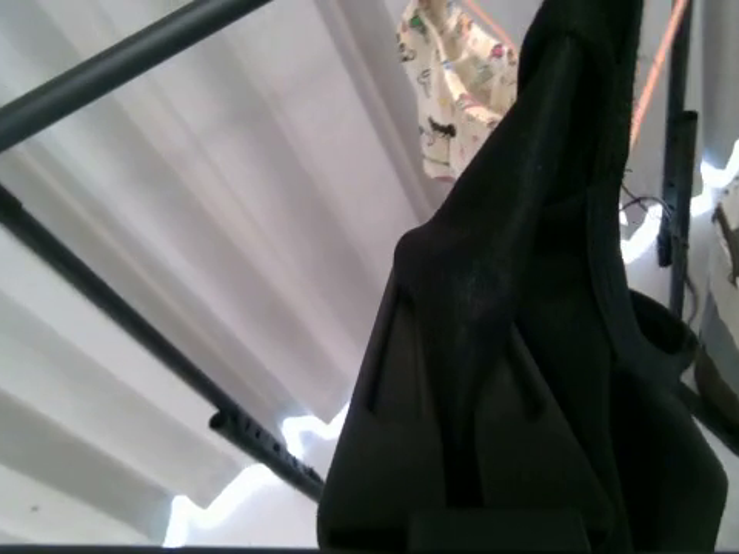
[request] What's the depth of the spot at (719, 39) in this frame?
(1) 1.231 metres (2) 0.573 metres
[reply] 1
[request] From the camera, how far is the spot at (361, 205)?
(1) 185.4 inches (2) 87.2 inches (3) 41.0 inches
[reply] 3
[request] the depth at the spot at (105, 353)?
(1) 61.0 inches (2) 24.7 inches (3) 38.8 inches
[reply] 3
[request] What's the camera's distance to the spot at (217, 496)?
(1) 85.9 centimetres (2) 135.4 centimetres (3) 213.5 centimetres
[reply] 2
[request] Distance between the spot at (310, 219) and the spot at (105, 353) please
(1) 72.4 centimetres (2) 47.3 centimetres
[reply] 2
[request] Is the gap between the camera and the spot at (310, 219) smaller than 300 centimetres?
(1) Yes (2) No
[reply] 1
